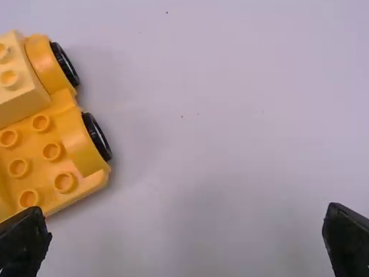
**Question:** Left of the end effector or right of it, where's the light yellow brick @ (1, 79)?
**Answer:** left

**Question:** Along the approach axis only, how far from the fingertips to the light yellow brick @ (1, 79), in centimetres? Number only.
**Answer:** 4.8

